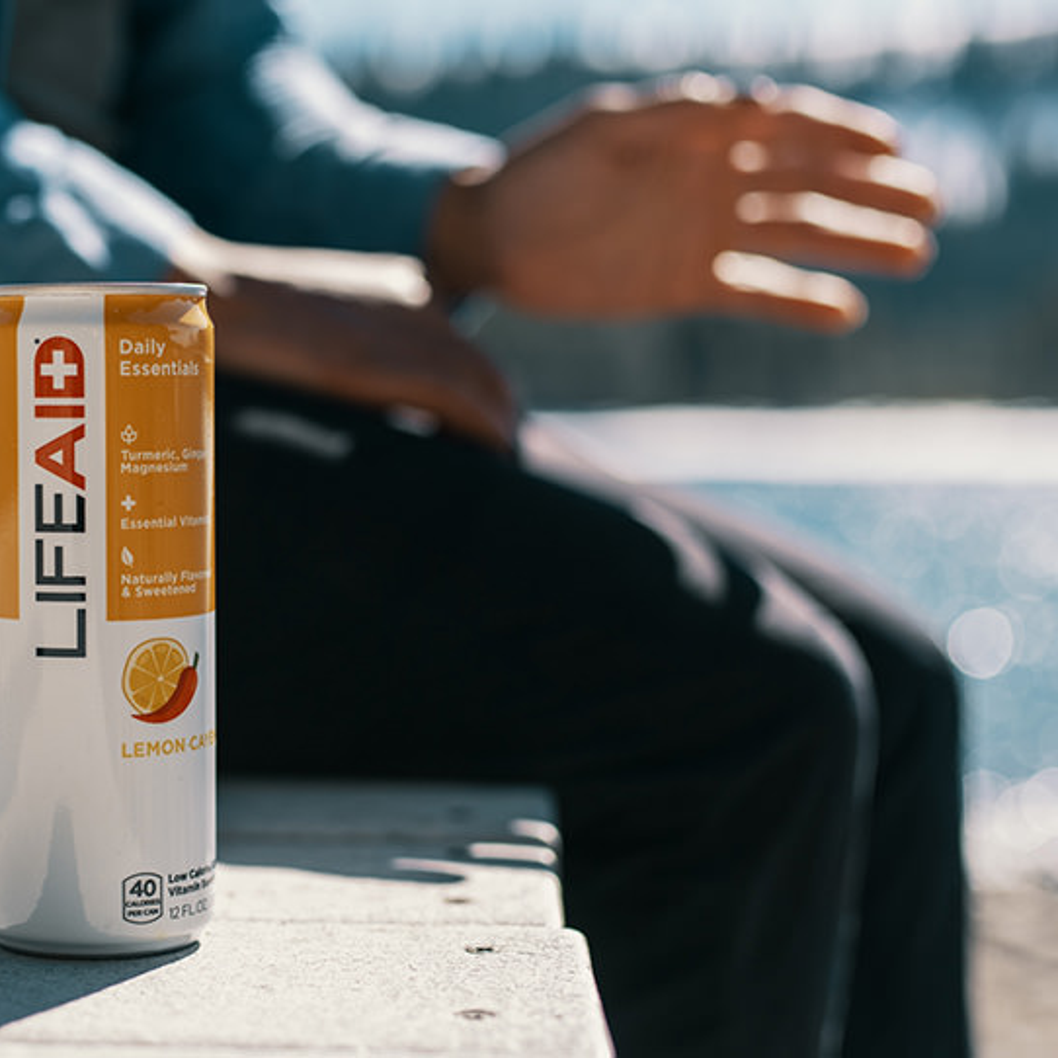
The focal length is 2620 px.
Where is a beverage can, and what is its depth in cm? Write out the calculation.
Location: (94, 617)
Edge pixels: (94, 284), (94, 951)
Size in the image = 951 − 284 = 667 px
Physical size ≈ 15.8 cm
Distance from the camera = focal length × physical size ÷ size in the image = 2620 × 15.8 ÷ 667 = 62.1 cm
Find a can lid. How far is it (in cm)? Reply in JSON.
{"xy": [92, 289], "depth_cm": 60.9}
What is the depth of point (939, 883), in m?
0.832
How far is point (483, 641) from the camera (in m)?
0.791
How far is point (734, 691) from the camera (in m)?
0.774
